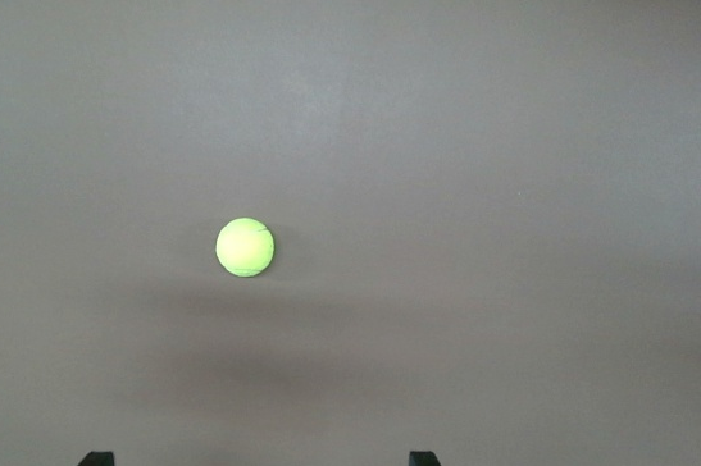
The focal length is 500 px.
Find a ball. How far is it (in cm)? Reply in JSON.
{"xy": [242, 247], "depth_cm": 54.9}
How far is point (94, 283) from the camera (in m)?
0.610
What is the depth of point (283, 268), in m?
0.605
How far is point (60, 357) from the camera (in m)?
0.628
